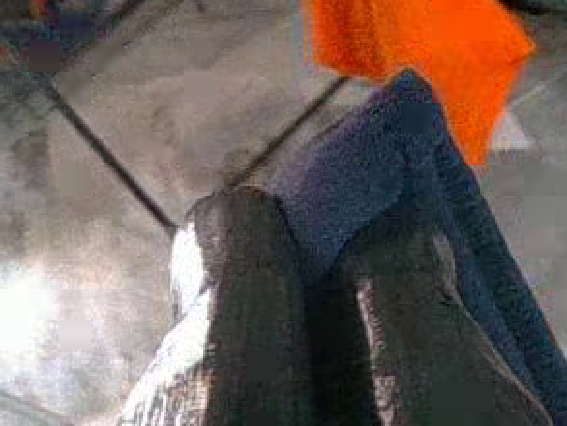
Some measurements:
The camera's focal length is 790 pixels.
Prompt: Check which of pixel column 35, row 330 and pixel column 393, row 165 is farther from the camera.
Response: pixel column 35, row 330

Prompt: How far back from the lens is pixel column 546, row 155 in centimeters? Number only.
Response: 109.0

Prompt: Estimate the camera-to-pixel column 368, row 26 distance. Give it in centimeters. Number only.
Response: 84.7

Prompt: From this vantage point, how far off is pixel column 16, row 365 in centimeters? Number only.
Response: 118.4

